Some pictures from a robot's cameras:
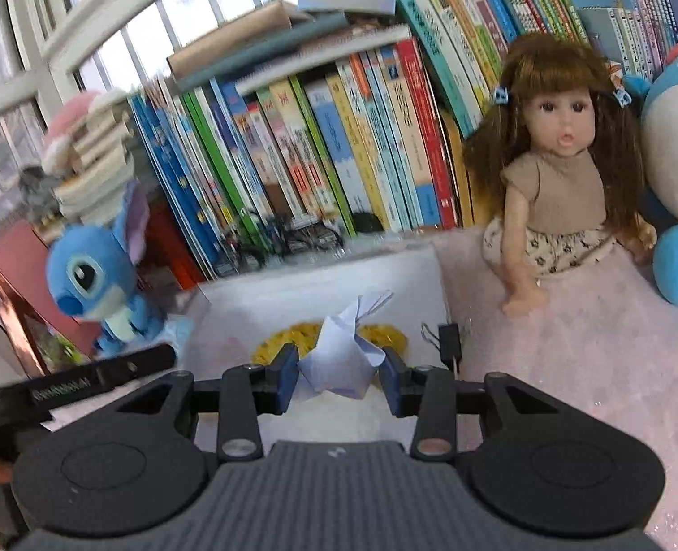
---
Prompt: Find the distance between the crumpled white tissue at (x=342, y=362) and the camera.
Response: approx. 5.0 inches

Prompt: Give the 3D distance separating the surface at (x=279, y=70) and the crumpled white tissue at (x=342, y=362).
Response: approx. 12.8 inches

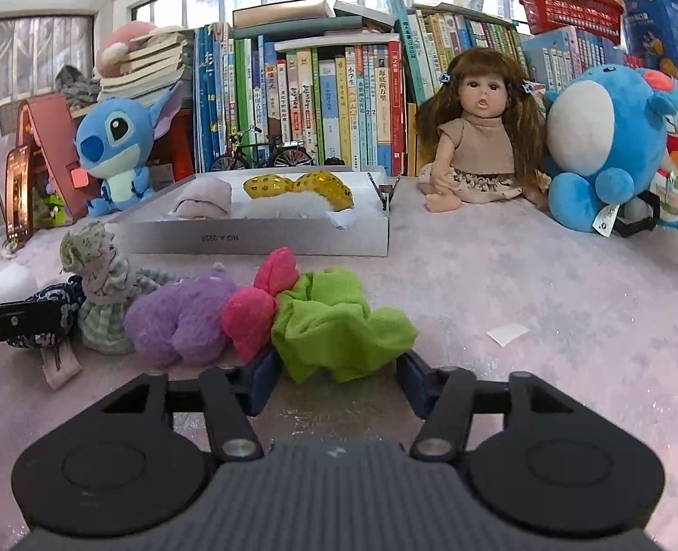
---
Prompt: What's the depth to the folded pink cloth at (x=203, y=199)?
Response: approx. 13.6 inches

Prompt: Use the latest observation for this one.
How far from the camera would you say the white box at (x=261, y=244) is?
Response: approx. 11.1 inches

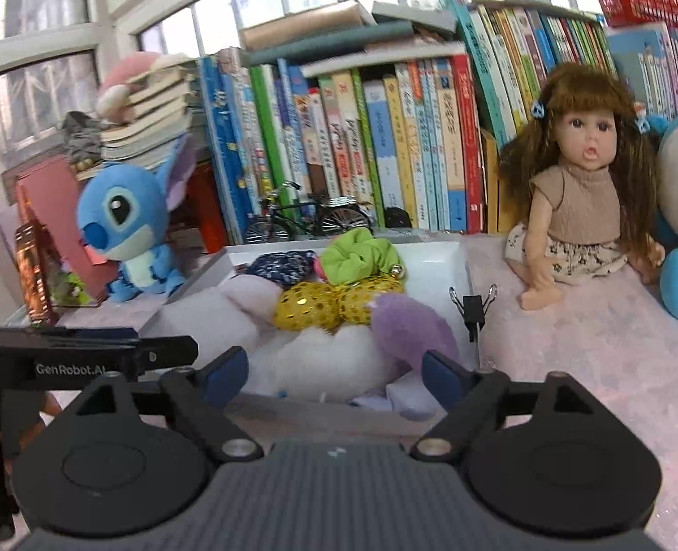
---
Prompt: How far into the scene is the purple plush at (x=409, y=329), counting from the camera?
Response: approx. 7.9 inches

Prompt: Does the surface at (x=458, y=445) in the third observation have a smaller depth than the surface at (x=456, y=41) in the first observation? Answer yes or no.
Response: yes

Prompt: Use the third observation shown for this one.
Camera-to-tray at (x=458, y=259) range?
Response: approx. 12.7 inches

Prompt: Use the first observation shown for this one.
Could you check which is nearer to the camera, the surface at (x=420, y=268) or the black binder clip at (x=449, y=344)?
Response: the black binder clip at (x=449, y=344)

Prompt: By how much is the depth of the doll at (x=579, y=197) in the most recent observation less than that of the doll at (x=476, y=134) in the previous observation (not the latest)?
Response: 5.2 inches

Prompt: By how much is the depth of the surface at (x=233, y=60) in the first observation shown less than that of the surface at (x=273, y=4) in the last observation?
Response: 9.1 inches

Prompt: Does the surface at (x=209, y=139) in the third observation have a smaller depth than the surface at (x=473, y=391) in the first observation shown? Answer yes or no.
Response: no

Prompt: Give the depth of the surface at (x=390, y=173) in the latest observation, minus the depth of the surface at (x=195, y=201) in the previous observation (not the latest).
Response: 3.6 inches

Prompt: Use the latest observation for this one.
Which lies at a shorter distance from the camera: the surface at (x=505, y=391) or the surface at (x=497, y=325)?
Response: the surface at (x=505, y=391)

